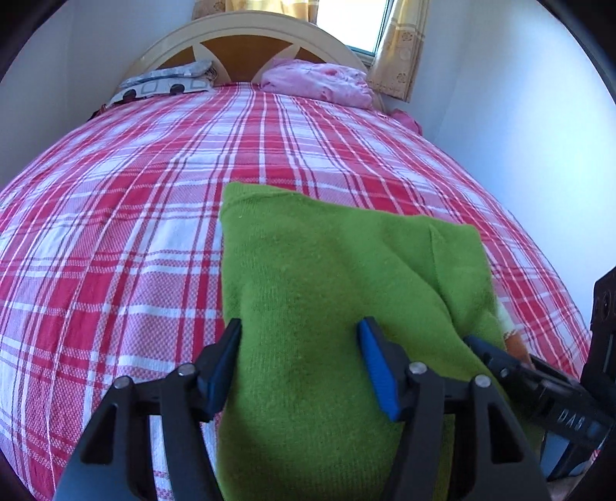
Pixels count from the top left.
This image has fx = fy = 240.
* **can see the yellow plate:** No.
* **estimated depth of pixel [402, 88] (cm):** 104.2
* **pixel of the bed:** [154, 162]
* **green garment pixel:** [308, 278]
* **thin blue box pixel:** Not visible.
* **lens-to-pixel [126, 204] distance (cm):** 18.5
